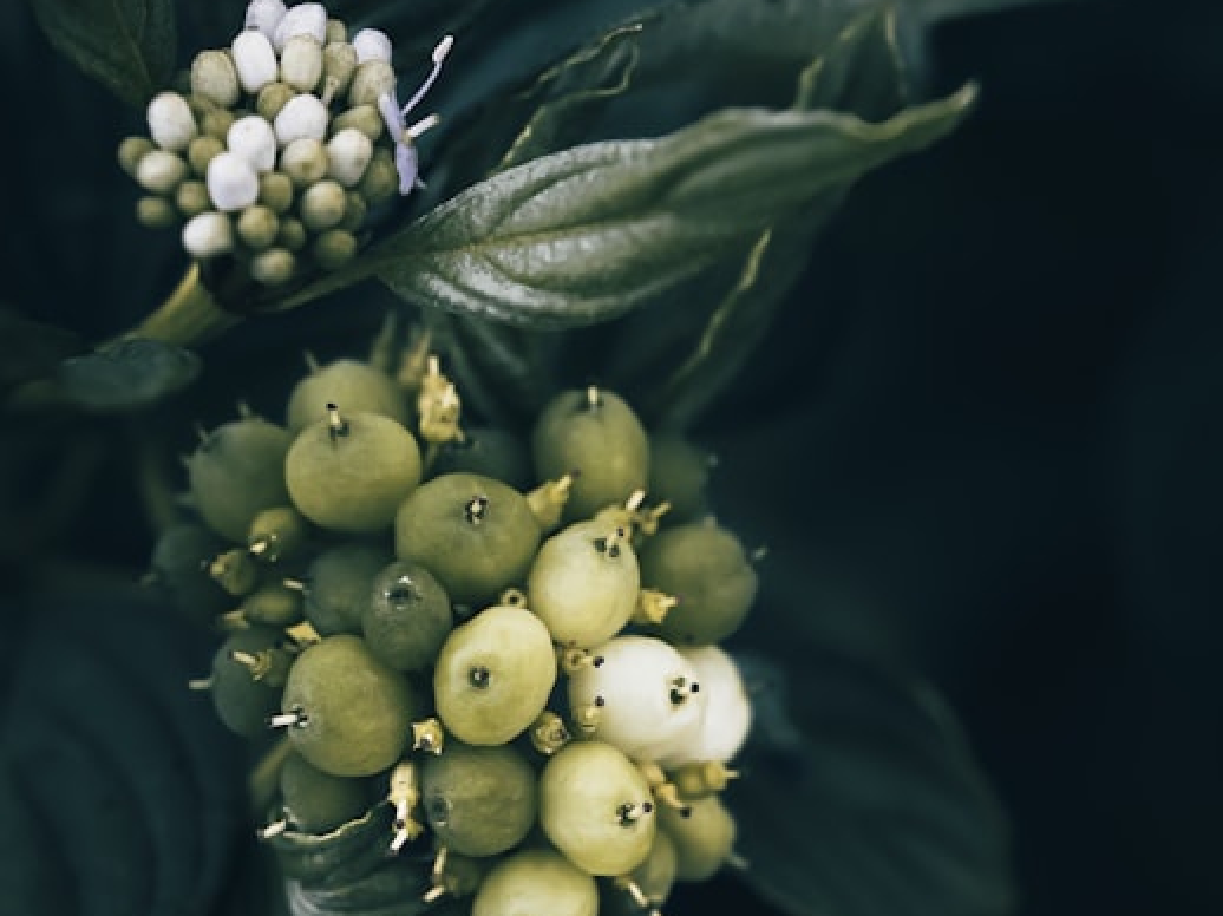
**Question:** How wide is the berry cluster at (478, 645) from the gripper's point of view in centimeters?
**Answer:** Roughly 3.2 centimeters.

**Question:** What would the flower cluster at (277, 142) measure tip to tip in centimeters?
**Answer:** Roughly 2.0 centimeters.

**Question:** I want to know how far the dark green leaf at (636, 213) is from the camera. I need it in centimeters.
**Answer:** Roughly 15.9 centimeters.

